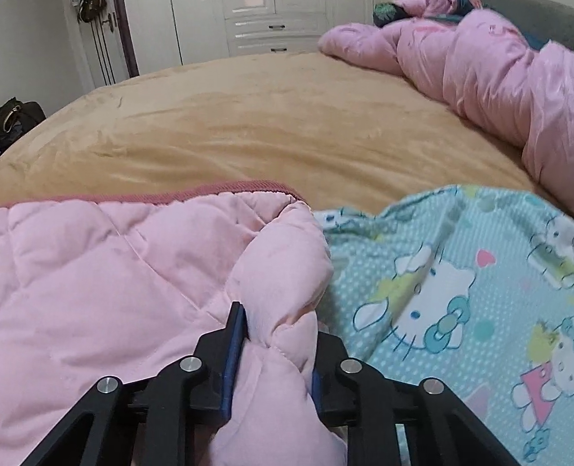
If I drew a straight line from the point at <179, 137> to the point at <181, 29>, how long would it be in m?
Answer: 2.006
From the point at <496, 148>, how far is the point at <265, 324> in m?
Answer: 0.535
Estimate the camera's range to the point at <265, 326>. Give it in m.
Answer: 0.094
Which sits further from the lens, the point at <309, 38> or the point at <313, 280>?
Answer: point at <309, 38>
What's farther from the viewpoint: the point at <496, 148> or the point at <265, 324>?
Answer: point at <496, 148>
Please tell me whether the point at <181, 29> or the point at <179, 137> is farther from the camera.
Answer: point at <181, 29>
